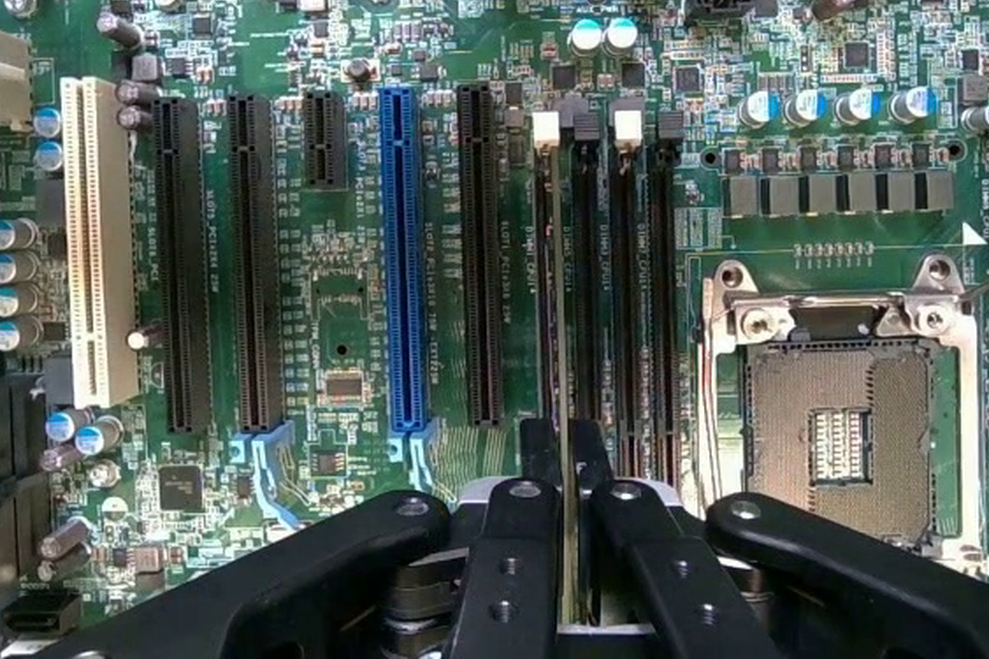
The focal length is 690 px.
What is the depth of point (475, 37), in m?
0.189
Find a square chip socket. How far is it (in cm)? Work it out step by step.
Location: (842, 431)
Endpoints: (752, 442), (921, 442)
Span in pixels = 921 - 752 = 169 px
Actual span ~ 4.6 cm
Depth = focal length * actual span / span in pixels = 690 * 4.6 / 169 = 18.8 cm
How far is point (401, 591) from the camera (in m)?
0.098
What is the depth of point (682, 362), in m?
0.188
